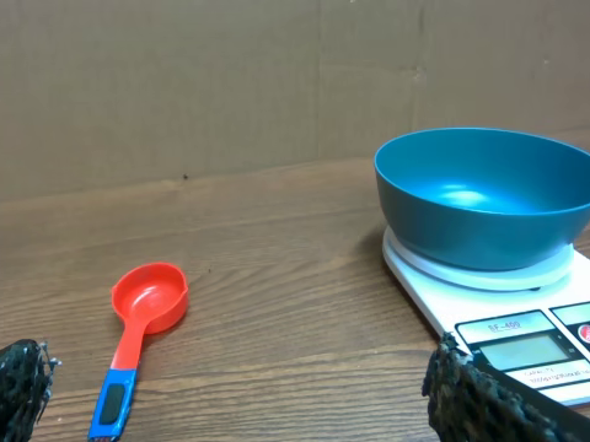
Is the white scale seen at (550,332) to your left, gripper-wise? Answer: no
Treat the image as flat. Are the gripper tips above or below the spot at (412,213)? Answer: below
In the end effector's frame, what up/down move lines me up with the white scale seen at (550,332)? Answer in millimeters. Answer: down by 116 millimeters
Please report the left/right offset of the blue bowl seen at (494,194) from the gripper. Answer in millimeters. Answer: right by 245 millimeters
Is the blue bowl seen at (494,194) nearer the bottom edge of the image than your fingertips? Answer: no
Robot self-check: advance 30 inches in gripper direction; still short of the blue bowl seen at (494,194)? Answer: no
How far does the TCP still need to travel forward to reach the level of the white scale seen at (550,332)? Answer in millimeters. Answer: 141 millimeters
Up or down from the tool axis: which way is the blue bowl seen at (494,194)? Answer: down
